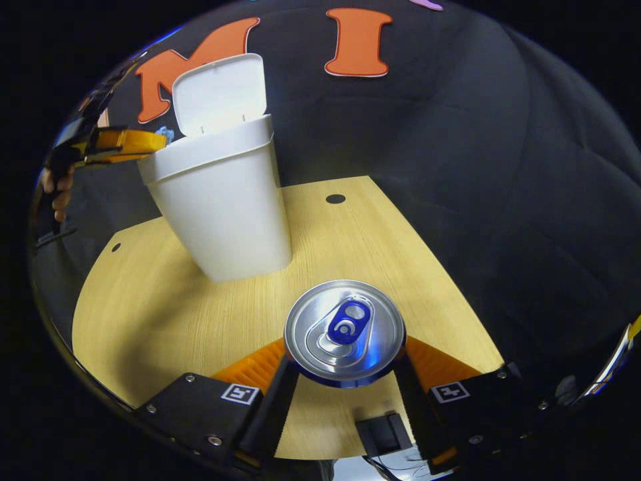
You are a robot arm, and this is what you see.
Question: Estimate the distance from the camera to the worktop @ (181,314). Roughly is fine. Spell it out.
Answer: Twenty-six centimetres

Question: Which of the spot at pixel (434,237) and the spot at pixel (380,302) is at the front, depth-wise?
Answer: The spot at pixel (380,302)

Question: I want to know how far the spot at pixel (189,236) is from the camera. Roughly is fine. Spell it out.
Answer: Twenty-three centimetres

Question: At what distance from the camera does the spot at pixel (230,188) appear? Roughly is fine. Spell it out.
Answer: Twenty centimetres

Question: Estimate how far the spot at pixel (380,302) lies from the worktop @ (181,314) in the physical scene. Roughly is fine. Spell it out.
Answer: Thirty centimetres

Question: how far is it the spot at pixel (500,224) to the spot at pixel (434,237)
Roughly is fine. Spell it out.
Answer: Twenty centimetres

